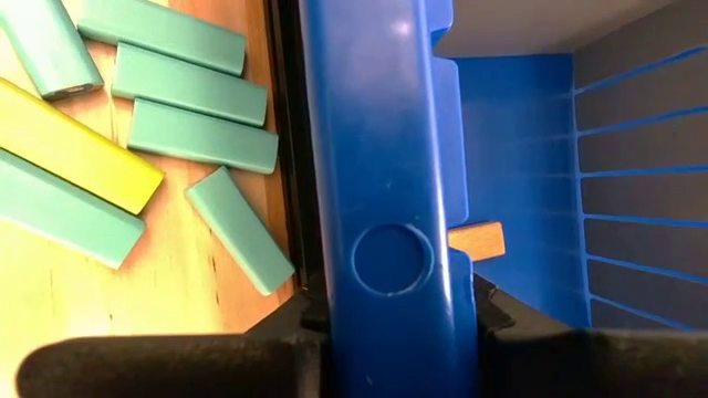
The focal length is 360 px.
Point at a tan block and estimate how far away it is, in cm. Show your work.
Pixel: (477, 239)
Endpoints: (473, 224), (480, 260)
Size in the image = √((480 − 473)² + (260 − 224)²) = 37 px
Real size ≈ 2.6 cm
Distance from the camera = focal length × real size / size in the image = 360 × 2.6 / 37 = 25.3 cm
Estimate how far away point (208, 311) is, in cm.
18.3
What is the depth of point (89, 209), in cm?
14.5
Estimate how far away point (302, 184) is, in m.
0.203
